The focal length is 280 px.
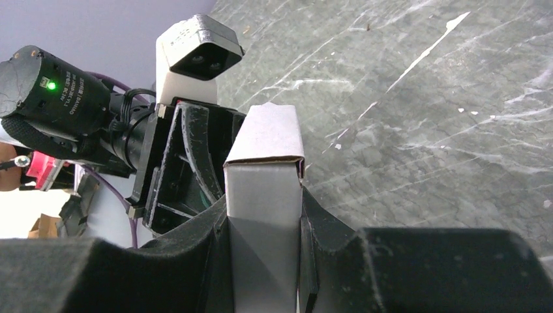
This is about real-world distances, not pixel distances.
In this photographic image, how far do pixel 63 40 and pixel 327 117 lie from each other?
60.8 cm

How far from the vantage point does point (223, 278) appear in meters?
0.099

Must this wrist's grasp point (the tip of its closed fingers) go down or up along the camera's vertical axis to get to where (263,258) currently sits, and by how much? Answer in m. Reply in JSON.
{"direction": "down", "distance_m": 0.018}

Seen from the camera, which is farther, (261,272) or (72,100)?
(72,100)

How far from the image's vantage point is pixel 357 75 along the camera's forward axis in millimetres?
328

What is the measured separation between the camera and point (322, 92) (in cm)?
35.6

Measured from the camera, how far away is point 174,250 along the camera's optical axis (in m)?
0.064

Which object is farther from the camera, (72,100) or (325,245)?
(72,100)

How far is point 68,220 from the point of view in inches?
34.13

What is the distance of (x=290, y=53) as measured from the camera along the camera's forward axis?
418 millimetres

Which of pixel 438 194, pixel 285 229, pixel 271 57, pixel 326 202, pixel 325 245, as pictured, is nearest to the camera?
pixel 325 245

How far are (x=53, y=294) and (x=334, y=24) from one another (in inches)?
15.91

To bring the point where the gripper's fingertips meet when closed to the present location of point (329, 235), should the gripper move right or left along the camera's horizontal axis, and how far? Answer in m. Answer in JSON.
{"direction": "right", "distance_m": 0.019}

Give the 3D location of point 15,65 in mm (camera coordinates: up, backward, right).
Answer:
(63, -198, -187)

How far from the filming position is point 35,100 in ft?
0.624

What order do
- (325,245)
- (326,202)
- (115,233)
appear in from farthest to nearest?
(115,233)
(326,202)
(325,245)

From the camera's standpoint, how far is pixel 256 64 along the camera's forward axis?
466 millimetres

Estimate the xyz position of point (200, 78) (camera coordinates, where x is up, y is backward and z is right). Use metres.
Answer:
(0.061, -0.226, -0.065)

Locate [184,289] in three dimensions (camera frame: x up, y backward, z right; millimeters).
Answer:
(-30, -62, -21)

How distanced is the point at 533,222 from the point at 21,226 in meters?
3.296

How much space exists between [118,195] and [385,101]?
1.514ft

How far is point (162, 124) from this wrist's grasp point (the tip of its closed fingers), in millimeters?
106

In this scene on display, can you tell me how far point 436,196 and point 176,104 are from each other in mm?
221

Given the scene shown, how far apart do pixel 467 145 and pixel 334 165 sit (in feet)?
0.417

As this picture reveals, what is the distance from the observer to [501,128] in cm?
22.2

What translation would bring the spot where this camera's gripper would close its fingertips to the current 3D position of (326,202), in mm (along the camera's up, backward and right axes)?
(-33, -159, 54)

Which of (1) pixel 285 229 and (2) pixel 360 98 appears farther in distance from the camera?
(2) pixel 360 98
